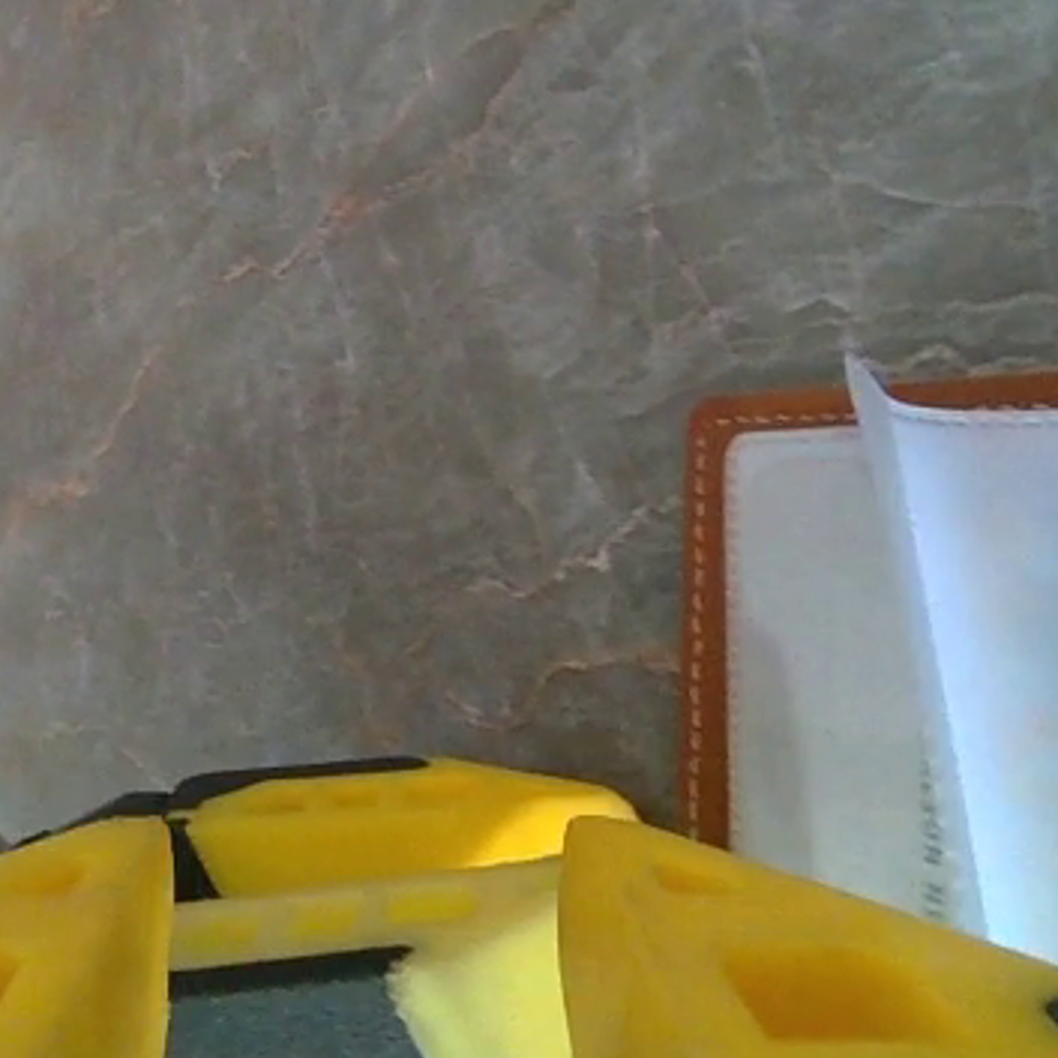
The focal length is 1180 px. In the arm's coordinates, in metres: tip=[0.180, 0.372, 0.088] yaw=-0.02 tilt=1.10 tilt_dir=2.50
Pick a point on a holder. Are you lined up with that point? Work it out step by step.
Holder: pixel (705, 624)
Spot straight below the gripper: (847, 788)
Gap right in the picture ~ -0.022 m
Gap up in the picture ~ 0.017 m
Picture right, in the arm's axes = (cos(yaw), sin(yaw)) = (cos(-0.02), sin(-0.02)) = (1.000, -0.020)
Picture up, in the arm's axes = (-sin(yaw), cos(yaw)) = (0.020, 1.000)
Move = gap right * picture right + gap up * picture up = -0.022 * (1.000, -0.020) + 0.017 * (0.020, 1.000) = (-0.022, 0.017) m
New position = tip + move = (0.180, 0.372) + (-0.022, 0.017) = (0.158, 0.389) m
Length of the move = sqrt((-0.022)**2 + 0.017**2) = 0.028 m
Lined up (within 0.02 m)? 0.028 >= 0.02, so no
